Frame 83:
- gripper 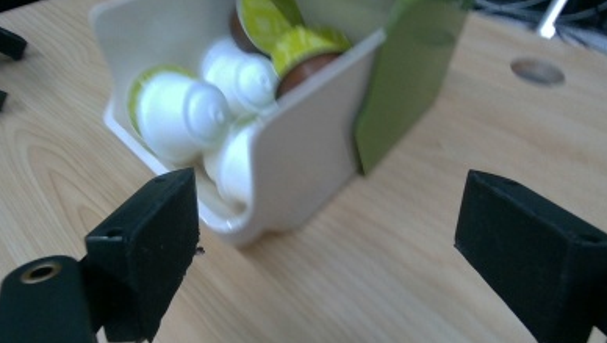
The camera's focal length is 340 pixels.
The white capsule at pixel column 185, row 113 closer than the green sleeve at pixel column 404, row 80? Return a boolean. True
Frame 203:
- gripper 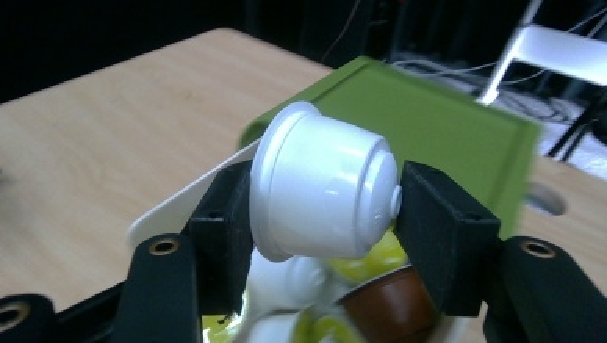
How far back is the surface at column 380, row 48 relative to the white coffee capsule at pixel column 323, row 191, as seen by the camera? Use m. 1.720
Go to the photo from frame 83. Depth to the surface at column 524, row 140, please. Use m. 0.288
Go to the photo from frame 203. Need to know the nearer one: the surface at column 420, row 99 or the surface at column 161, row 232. surface at column 161, row 232
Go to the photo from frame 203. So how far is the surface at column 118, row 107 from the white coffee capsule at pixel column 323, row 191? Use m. 0.399
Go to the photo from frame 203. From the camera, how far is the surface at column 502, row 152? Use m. 0.205
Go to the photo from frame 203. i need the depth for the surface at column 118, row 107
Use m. 0.404
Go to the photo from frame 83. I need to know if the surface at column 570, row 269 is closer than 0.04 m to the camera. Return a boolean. False
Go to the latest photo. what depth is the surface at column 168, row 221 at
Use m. 0.165
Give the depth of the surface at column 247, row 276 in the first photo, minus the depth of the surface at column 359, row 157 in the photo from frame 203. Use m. 0.112
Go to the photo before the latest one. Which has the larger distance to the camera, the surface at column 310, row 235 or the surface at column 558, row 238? surface at column 310, row 235
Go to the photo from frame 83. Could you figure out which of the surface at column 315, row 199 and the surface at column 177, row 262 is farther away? surface at column 315, row 199
